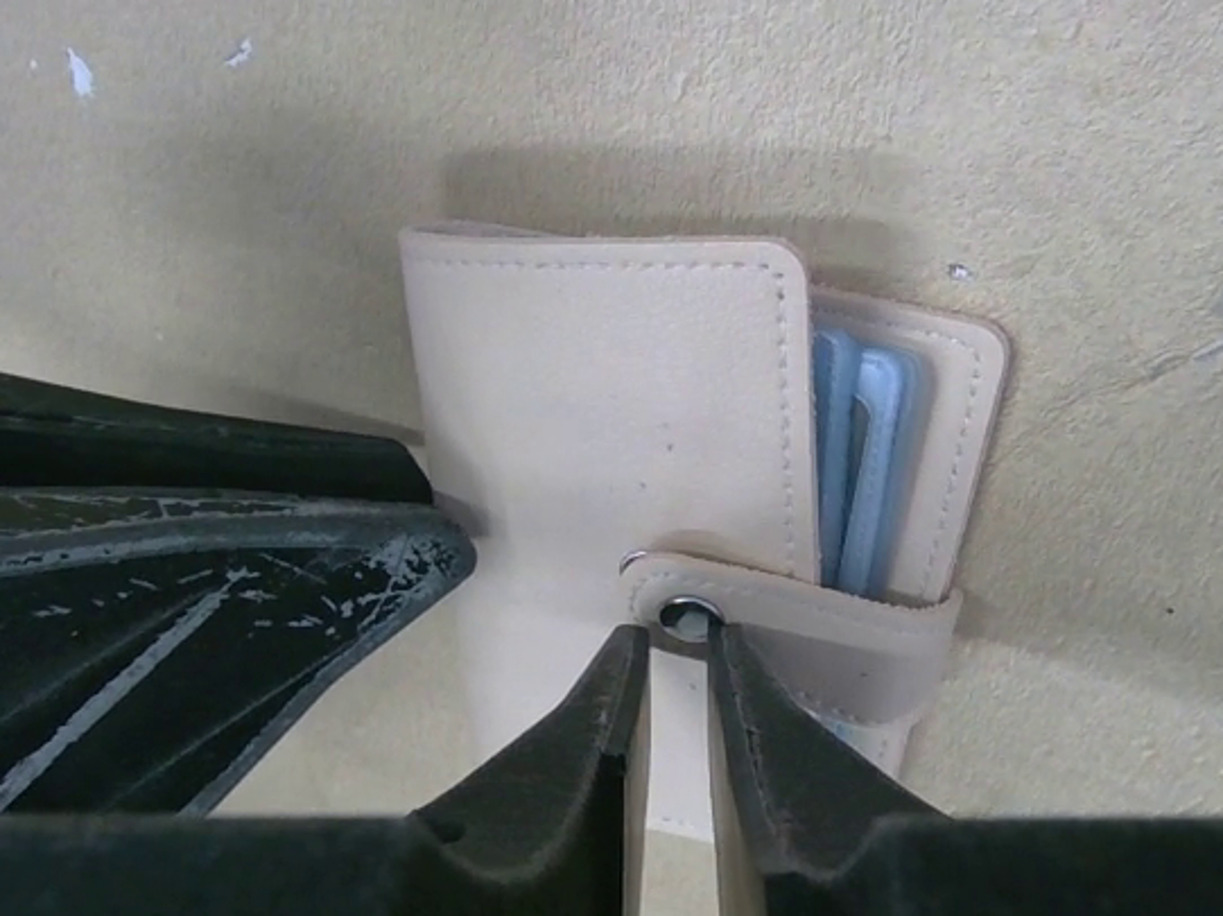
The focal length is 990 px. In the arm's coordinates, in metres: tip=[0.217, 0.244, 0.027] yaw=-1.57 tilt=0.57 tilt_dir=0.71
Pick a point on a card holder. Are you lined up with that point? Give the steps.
Card holder: at (611, 351)
Spot straight below the gripper: (684, 634)
Offset right in the picture ≈ -0.011 m
Offset up in the picture ≈ 0.044 m
Picture right, in the arm's axes = (cos(yaw), sin(yaw)) = (cos(-1.57), sin(-1.57)) = (0.001, -1.000)
Picture up, in the arm's axes = (-sin(yaw), cos(yaw)) = (1.000, 0.001)
Move = offset right × picture right + offset up × picture up = -0.011 × (0.001, -1.000) + 0.044 × (1.000, 0.001) = (0.044, 0.011) m
Goal = tip + move = (0.217, 0.244) + (0.044, 0.011) = (0.261, 0.255) m
Length of the move = √(0.044² + 0.011²) = 0.045 m
Lined up (within 0.02 m)? 0.045 ≥ 0.02, so no
